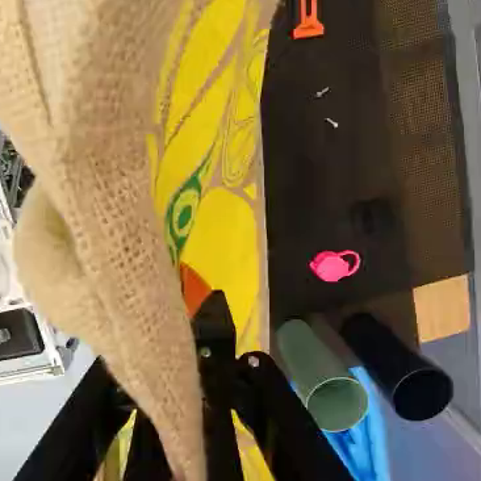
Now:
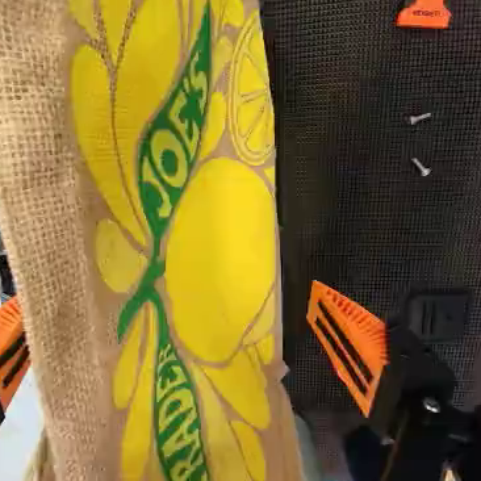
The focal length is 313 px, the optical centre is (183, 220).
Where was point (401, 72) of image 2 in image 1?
[303, 67]
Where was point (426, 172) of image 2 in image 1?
[336, 125]
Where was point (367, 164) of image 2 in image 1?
[298, 129]
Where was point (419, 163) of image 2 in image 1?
[331, 120]
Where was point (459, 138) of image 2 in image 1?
[349, 99]
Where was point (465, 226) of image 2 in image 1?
[370, 154]
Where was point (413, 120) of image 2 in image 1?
[319, 94]
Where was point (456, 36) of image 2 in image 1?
[330, 37]
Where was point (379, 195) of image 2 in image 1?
[311, 147]
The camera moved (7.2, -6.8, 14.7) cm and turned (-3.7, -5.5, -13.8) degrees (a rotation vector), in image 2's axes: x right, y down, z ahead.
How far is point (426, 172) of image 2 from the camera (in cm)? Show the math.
Same point in image 1: (336, 125)
Lens distortion: small
Without the rotation = (336, 125) rotated by (3.7, 5.5, 13.8) degrees = (401, 143)
Parallax in y = 143 - 172 = -29 px
Pixels from centre = 143 - 220 = -77 px
Depth = (focal length * move down - pixels from centre * move ahead) / parallax = (313 * (-6.8) - (-77) * 14.7) / (-29) = (-2128.4 - (-1131.9)) / (-29) = -996.5 / (-29) = 34.4 cm
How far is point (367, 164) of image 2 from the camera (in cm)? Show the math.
Same point in image 1: (298, 129)
Lens distortion: small
Without the rotation = (298, 129) rotated by (3.7, 5.5, 13.8) degrees = (358, 138)
Parallax in y = 138 - 164 = -26 px
Pixels from centre = 138 - 220 = -82 px
Depth = (focal length * move down - pixels from centre * move ahead) / parallax = (313 * (-6.8) - (-82) * 14.7) / (-26) = (-2128.4 - (-1205.4)) / (-26) = -923 / (-26) = 35.5 cm
